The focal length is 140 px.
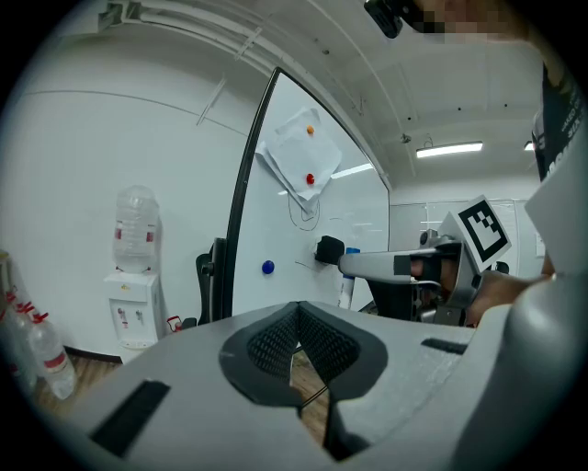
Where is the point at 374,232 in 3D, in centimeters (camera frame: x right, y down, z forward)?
(47.8, -1.6, 77.1)

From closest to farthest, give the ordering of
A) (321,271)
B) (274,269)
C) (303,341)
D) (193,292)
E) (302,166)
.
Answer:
1. (303,341)
2. (274,269)
3. (302,166)
4. (321,271)
5. (193,292)

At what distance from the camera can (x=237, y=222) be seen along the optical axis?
24.9cm

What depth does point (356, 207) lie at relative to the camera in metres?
0.590

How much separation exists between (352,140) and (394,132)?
7.582ft

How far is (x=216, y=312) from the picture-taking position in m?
0.214

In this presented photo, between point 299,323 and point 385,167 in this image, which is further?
point 385,167

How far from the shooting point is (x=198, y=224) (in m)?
0.935

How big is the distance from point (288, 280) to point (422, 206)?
3789 mm

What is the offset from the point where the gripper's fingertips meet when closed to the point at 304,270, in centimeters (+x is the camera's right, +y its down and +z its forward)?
(1.8, 4.6, 26.3)

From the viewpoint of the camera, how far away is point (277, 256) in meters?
0.312

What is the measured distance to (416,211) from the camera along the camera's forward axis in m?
2.623

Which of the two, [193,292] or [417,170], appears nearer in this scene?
[193,292]

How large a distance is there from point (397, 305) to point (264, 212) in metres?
0.282

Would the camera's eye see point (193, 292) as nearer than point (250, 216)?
No

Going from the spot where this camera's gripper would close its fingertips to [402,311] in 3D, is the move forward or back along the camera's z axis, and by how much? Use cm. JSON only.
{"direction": "forward", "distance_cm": 2.9}

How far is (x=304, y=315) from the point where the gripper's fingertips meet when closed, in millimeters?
17

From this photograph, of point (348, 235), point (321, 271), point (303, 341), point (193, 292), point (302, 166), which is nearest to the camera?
point (303, 341)

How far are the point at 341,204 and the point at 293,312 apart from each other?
47.3 cm

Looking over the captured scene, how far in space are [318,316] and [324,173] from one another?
425 mm

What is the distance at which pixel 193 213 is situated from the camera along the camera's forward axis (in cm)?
90.5

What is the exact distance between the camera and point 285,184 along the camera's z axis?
0.317 metres

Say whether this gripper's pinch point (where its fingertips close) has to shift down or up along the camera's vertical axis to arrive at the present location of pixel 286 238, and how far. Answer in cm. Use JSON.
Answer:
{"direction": "up", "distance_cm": 4.4}

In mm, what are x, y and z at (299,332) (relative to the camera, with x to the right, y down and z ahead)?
(4, 78, 97)

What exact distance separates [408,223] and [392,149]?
1.698 m

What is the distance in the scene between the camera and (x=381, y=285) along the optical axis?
15.0cm

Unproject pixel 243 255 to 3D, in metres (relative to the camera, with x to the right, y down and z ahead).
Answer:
(-0.100, 0.040, 0.260)
